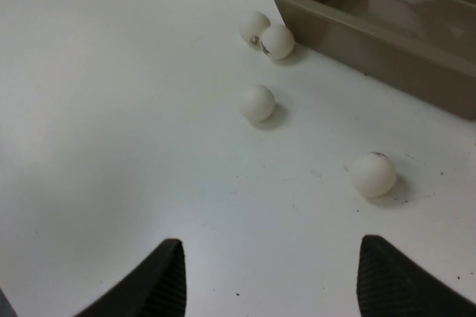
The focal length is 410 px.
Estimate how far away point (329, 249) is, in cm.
35.3
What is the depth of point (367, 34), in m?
0.379
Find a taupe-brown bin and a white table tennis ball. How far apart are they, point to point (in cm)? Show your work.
Taupe-brown bin: pixel (460, 64), depth ≈ 33.7 cm
White table tennis ball: pixel (372, 169), depth ≈ 35.0 cm
Difference across the image ≈ 10.9 cm
Depth difference = 35.0 - 33.7 = 1.3 cm
Distance = sqrt(difference across the image^2 + depth difference^2) = sqrt(10.9^2 + 1.3^2) = 11.0 cm
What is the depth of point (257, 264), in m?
0.357
